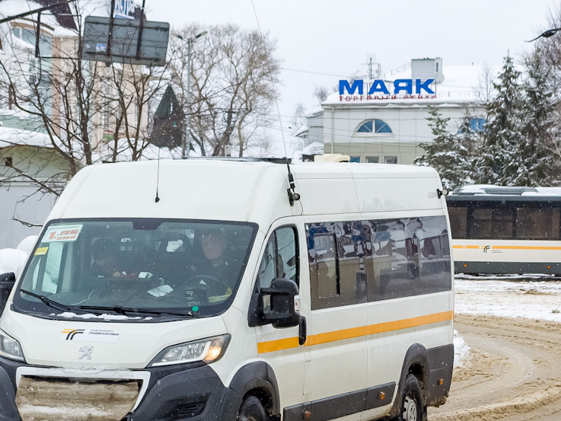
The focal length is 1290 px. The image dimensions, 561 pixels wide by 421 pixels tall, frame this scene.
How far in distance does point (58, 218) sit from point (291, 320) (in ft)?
6.57

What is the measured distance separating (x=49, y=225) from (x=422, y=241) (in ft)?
12.5

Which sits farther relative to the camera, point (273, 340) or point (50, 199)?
point (50, 199)

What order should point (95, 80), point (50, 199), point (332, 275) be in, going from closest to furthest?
point (332, 275) < point (95, 80) < point (50, 199)

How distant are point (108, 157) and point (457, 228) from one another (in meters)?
19.2

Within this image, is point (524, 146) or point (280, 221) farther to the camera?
point (524, 146)

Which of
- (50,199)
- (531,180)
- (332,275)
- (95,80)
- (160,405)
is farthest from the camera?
(531,180)

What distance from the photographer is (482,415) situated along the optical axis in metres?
14.0

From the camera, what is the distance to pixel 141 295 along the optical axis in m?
8.93

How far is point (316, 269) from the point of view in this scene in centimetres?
993

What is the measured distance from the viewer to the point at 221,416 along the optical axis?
8484 mm

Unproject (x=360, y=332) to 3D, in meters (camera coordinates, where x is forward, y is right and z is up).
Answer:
(10.48, 0.65, -0.99)

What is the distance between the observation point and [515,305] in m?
30.8

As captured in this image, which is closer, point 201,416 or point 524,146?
point 201,416

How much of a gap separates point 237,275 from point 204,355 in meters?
0.75

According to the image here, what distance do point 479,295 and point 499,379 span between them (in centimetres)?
1691

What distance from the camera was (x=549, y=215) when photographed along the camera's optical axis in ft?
133

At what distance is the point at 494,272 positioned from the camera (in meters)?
41.3

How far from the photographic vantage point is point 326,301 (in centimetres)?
1000

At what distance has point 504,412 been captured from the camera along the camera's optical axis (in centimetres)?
1430

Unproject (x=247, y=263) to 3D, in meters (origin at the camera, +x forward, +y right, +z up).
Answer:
(9.12, -0.23, -0.37)

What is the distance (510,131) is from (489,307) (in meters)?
36.6

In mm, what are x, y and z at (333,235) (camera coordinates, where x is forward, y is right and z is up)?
(10321, 424, -201)
